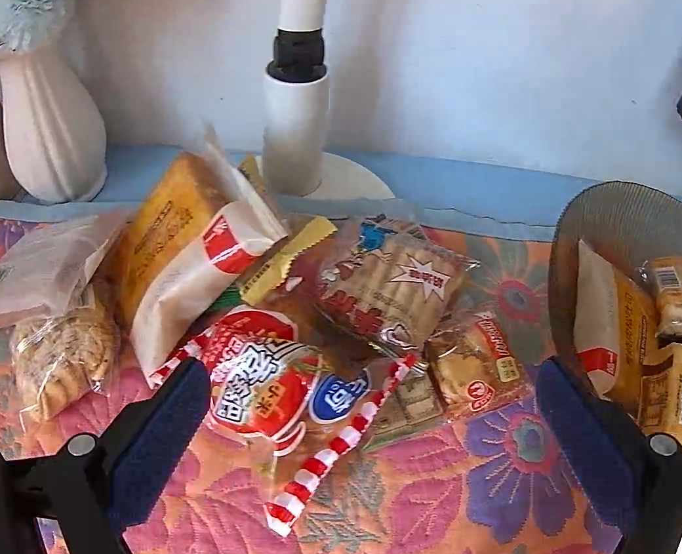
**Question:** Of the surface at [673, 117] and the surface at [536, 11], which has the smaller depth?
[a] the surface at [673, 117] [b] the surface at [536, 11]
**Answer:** b

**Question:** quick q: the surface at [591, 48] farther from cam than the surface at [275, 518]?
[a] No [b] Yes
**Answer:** b

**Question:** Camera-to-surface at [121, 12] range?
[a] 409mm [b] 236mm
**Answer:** b

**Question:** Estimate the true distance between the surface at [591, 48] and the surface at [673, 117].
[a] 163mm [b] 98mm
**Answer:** a

